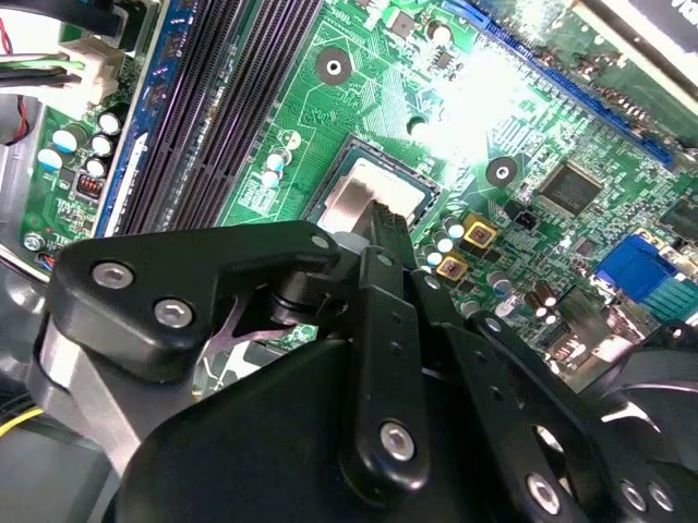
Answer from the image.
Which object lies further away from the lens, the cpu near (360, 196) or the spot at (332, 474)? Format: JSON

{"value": "cpu near (360, 196)"}

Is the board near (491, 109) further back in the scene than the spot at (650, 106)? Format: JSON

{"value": true}

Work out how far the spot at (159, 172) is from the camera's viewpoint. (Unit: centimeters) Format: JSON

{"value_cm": 15.8}

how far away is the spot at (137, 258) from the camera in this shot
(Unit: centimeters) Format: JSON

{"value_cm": 7.7}

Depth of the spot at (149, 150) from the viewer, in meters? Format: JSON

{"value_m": 0.152}

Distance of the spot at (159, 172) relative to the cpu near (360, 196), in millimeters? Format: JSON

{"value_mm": 75}

